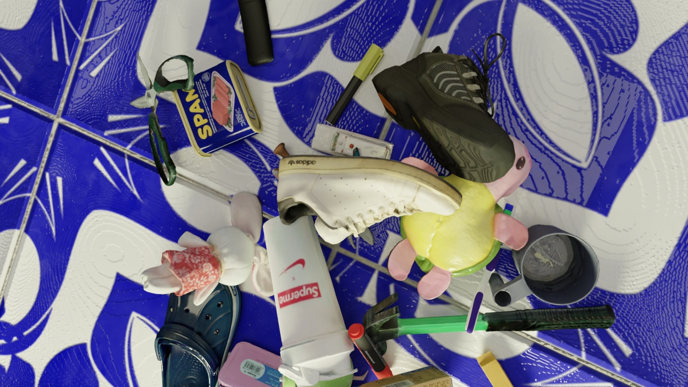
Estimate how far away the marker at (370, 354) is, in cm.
65.9
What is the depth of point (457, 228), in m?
0.593
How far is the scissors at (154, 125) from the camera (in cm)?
70.4
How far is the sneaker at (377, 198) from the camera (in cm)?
60.1
